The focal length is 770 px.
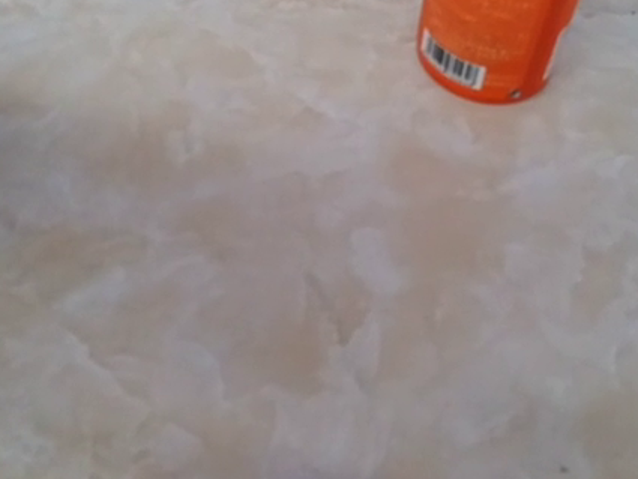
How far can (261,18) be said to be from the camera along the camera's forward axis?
297mm

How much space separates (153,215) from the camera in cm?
24.6

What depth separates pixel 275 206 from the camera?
249 millimetres

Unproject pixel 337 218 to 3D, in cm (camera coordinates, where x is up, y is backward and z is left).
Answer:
(0.7, -24.7, -0.6)

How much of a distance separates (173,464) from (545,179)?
0.506 ft

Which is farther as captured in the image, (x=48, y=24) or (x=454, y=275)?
(x=48, y=24)

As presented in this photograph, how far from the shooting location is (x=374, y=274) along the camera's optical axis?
23.7 centimetres

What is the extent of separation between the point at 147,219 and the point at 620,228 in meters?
0.157

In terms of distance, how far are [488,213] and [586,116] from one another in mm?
62

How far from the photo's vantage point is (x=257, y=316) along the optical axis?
0.228 m

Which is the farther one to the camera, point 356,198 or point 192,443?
point 356,198

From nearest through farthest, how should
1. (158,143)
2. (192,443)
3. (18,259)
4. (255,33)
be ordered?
(192,443) < (18,259) < (158,143) < (255,33)

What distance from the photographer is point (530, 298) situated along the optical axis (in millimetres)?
233

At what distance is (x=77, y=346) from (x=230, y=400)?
0.163ft

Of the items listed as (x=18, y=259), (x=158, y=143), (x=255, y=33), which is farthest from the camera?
(x=255, y=33)

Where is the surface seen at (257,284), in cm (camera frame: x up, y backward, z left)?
(-1.4, -23.3, 1.9)

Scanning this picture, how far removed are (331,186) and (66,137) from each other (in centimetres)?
9.6

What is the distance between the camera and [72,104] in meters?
0.272

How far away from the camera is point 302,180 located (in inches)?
10.03

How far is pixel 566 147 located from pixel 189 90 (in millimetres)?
137

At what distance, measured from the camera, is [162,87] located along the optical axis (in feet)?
0.906

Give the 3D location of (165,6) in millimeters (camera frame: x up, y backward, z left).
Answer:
(94, -300, 61)

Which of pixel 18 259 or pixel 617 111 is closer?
pixel 18 259
